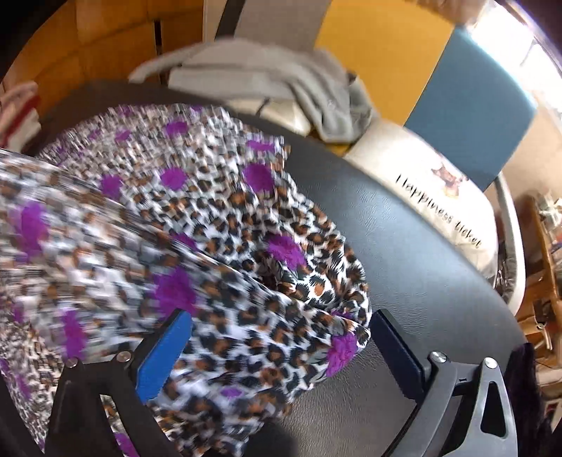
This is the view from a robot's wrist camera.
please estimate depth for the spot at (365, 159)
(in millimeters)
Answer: 438 mm.
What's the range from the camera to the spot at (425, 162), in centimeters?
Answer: 40.6 cm.
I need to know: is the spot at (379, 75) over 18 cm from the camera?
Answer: Yes.
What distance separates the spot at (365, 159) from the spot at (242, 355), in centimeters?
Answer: 46.2 cm.
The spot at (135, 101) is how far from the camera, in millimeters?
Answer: 283 mm.
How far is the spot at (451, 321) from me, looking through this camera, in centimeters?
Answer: 17.3 cm.
